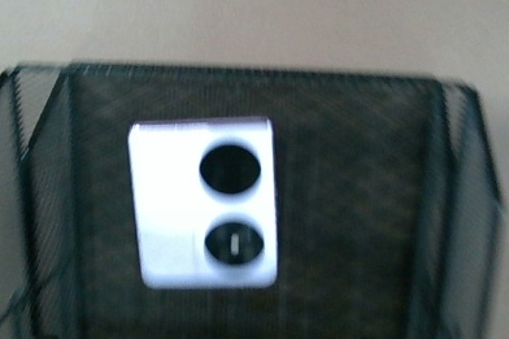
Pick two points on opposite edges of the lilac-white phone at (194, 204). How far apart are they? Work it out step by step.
Physical size ≈ 8.2 cm
Edges: (133, 207), (277, 202)
Size in pixels = √((277 − 133)² + (207 − 202)²) = 144 px
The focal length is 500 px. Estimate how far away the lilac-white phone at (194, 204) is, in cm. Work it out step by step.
Depth = focal length × physical size / size in pixels = 500 × 8.2 / 144 = 28.5 cm
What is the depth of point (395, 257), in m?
0.344
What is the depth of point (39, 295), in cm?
30.7
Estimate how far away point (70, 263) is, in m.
0.349
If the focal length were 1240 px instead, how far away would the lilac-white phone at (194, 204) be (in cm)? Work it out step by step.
Depth = focal length × physical size / size in pixels = 1240 × 8.2 / 144 = 70.6 cm
